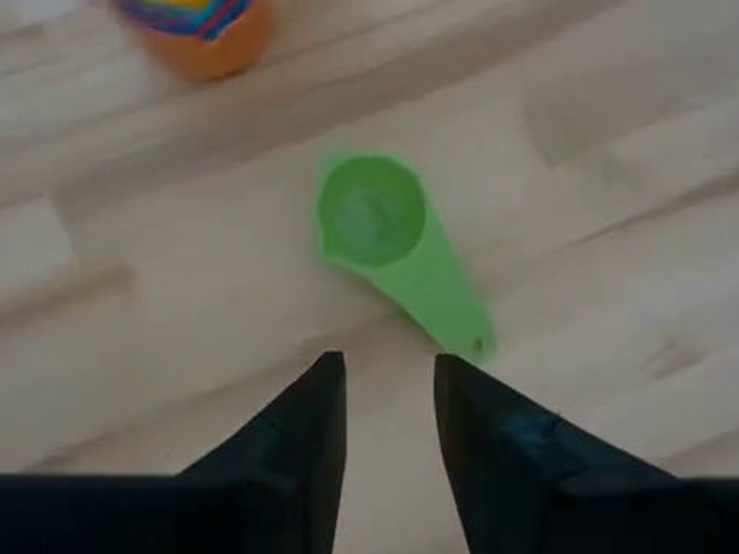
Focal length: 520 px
What forward advance puts the fingertips level with the green plastic measuring cup at column 371, row 221, in cm?
16.8
